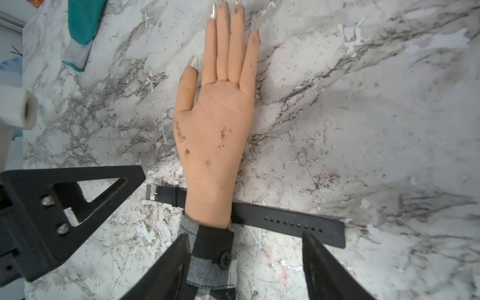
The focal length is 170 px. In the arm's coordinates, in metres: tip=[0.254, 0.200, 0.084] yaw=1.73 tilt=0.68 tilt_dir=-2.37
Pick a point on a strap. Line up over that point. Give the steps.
Strap: pixel (282, 221)
Where the gripper would land: (274, 211)
Gap right in the image ≈ 0.007 m
Gap up in the image ≈ -0.007 m
Image right, in the arm's axes = (cos(yaw), sin(yaw)) = (cos(1.73), sin(1.73)) = (-0.159, 0.987)
Image up, in the arm's axes = (-sin(yaw), cos(yaw)) = (-0.987, -0.159)
Move = gap right × image right + gap up × image up = 0.007 × (-0.159, 0.987) + (-0.007) × (-0.987, -0.159) = (0.006, 0.008) m
Target = tip + move = (0.254, 0.200) + (0.006, 0.008) = (0.260, 0.208) m
Length of the move = √(0.006² + 0.008²) = 0.010 m
Lined up before moving (within 0.02 m)? 0.010 < 0.02, so yes
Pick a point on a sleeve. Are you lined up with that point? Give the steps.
Sleeve: pixel (214, 243)
Where the gripper would land: (274, 211)
Gap right in the image ≈ -0.042 m
Gap up in the image ≈ -0.020 m
Image right, in the arm's axes = (cos(yaw), sin(yaw)) = (cos(1.73), sin(1.73)) = (-0.159, 0.987)
Image up, in the arm's axes = (-sin(yaw), cos(yaw)) = (-0.987, -0.159)
Move = gap right × image right + gap up × image up = -0.042 × (-0.159, 0.987) + (-0.020) × (-0.987, -0.159) = (0.026, -0.038) m
Target = tip + move = (0.254, 0.200) + (0.026, -0.038) = (0.280, 0.162) m
Length of the move = √(0.026² + (-0.038)²) = 0.046 m
Lined up (within 0.02 m)? 0.046 ≥ 0.02, so no
